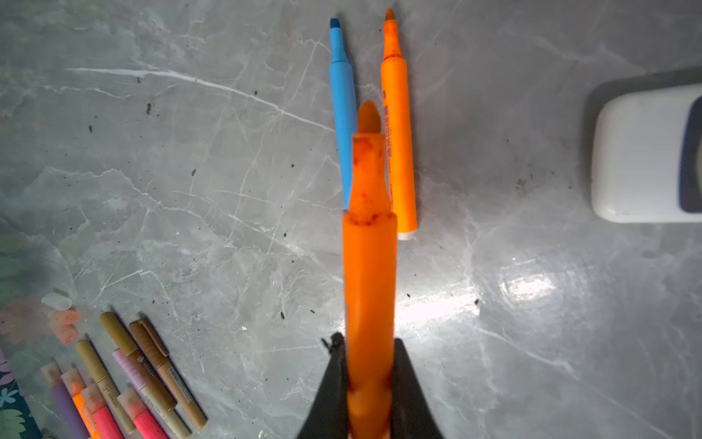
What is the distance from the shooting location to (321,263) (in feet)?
0.628

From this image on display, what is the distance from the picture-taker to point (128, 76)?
226 mm

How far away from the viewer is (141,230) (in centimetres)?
25.9

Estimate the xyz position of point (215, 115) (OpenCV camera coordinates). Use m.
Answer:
(-0.123, -0.073, 0.201)

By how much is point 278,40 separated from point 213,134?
0.090 metres

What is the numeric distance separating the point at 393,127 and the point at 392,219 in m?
0.090

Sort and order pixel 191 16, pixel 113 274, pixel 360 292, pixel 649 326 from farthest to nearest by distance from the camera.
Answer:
pixel 113 274, pixel 191 16, pixel 649 326, pixel 360 292

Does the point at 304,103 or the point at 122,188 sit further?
the point at 122,188

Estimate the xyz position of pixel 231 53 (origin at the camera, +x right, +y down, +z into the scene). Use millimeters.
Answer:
(-102, -112, 186)

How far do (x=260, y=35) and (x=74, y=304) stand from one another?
433 millimetres

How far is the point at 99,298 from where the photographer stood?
0.313 m

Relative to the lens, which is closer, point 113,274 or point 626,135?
point 626,135

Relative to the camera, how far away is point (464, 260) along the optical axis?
0.156 m

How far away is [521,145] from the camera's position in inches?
5.31

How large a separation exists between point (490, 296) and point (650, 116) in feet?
0.360

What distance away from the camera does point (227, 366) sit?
9.91 inches

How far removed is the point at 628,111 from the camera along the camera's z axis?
0.108m

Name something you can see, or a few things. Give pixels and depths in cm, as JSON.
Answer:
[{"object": "blue pen", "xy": [341, 114], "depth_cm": 15.1}, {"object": "white remote", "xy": [642, 152], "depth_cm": 10.8}, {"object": "orange pen", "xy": [399, 143], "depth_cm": 14.1}]
